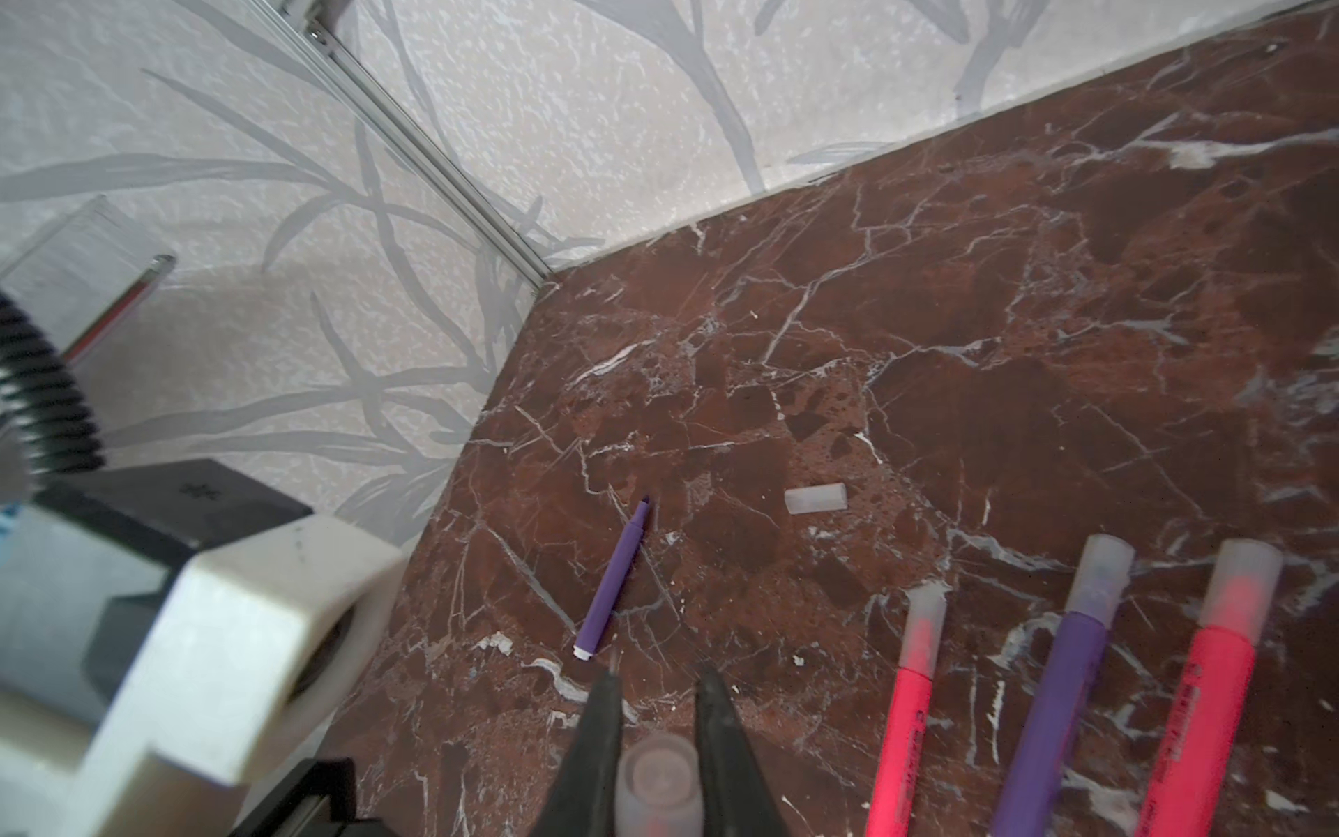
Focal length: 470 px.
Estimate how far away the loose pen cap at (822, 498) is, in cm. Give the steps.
Real size ≈ 3.9 cm
Edges: (785, 503), (847, 496)
Apparent size = √((847 - 785)² + (503 - 496)²) = 62 px
Distance = focal length · real size / apparent size = 470 · 3.9 / 62 = 29.6 cm
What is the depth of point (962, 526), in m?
0.256
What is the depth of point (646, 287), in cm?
55.9
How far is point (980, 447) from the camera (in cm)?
27.0
